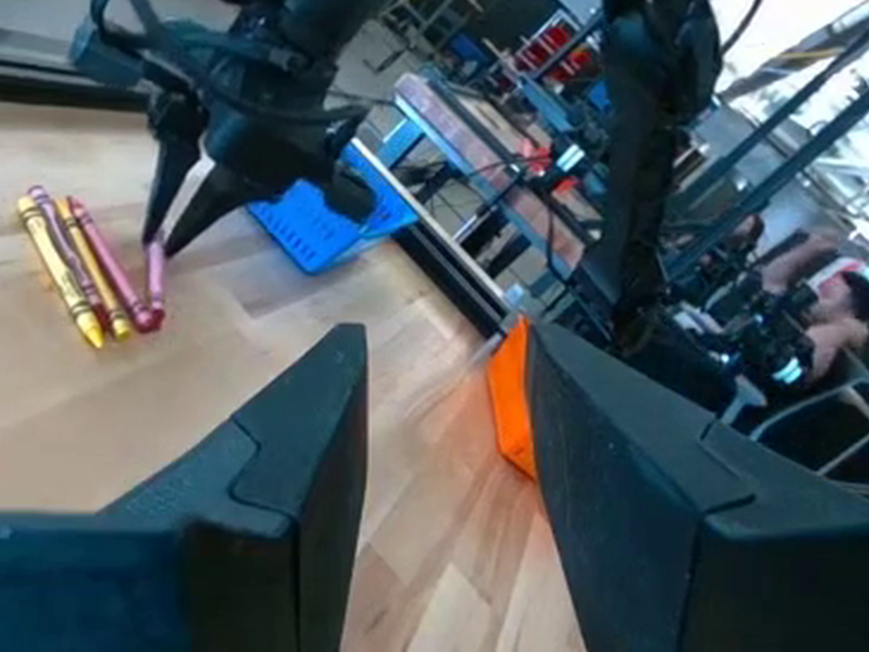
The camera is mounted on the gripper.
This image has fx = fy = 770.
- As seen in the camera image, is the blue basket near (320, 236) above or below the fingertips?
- above
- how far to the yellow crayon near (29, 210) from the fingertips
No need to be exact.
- 33 cm
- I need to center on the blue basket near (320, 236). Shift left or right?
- left
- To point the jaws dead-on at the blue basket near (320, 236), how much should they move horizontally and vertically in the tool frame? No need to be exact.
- left: 6 cm, down: 14 cm
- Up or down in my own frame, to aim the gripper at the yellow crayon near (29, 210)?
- down
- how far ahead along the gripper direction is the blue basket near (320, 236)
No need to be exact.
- 42 cm
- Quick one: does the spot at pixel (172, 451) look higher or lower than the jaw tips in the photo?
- lower
